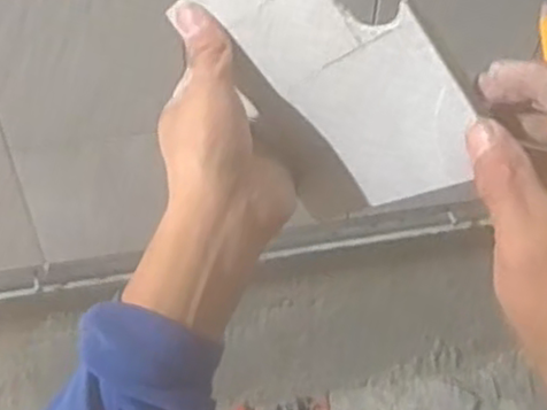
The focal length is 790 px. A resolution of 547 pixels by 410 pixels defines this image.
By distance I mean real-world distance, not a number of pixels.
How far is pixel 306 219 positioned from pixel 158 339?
1.484 feet

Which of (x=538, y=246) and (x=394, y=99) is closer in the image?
(x=538, y=246)

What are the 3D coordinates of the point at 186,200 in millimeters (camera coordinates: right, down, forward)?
(-42, -2, 378)

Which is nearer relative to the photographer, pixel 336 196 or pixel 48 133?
pixel 48 133

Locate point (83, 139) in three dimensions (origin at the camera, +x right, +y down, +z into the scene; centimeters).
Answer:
(-15.6, -5.3, 64.7)

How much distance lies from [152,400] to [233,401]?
727 millimetres

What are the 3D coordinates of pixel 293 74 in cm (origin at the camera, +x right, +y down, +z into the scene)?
(1.0, -6.7, 40.8)

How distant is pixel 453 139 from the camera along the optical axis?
14.26 inches

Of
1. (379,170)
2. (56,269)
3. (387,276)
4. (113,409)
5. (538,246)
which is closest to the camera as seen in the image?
(538,246)

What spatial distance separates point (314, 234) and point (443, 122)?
0.46 metres

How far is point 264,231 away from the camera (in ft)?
1.28

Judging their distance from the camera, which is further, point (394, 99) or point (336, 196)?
point (336, 196)

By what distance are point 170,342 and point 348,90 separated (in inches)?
5.90

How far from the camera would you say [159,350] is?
368mm

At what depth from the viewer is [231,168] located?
1.247ft

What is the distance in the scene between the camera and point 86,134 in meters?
0.64

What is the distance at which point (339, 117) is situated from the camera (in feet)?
1.33

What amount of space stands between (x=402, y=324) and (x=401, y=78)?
0.70 metres

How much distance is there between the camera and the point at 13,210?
705mm

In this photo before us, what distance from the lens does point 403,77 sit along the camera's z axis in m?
0.36

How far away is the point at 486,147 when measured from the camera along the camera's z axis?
340 mm

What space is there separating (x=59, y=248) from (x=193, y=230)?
0.41m

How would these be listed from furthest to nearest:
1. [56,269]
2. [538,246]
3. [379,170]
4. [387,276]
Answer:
1. [387,276]
2. [56,269]
3. [379,170]
4. [538,246]
